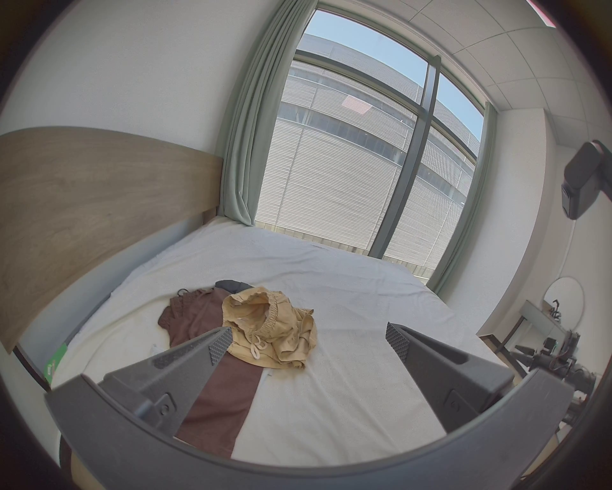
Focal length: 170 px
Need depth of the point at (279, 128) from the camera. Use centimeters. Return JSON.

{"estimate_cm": 119.9}

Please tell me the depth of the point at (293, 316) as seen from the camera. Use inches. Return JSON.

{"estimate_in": 17.9}

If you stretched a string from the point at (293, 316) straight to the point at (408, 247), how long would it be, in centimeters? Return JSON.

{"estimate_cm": 171.9}

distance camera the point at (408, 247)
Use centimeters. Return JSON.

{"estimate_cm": 168.1}

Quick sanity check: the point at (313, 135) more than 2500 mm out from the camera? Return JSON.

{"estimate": false}

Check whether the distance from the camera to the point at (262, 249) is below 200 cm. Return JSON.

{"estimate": true}

